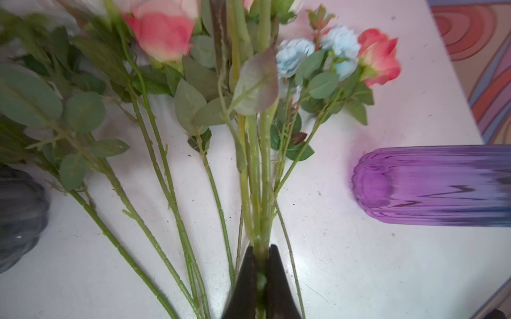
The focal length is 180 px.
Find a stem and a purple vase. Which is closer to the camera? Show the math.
Stem: pixel (199, 140), depth ≈ 22.1 cm
Purple vase: pixel (428, 185), depth ≈ 19.5 cm
Depths: 19.5 < 22.1
Closer: purple vase
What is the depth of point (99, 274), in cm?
19.4
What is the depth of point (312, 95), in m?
0.249
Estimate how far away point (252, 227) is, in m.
0.082
